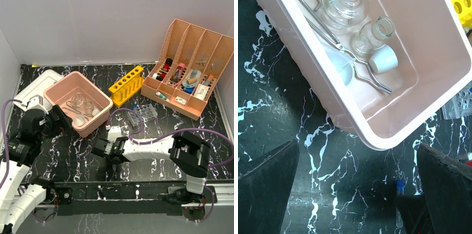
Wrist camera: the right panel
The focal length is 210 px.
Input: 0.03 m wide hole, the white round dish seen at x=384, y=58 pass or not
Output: nope
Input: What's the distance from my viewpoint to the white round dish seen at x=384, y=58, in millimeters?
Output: 361
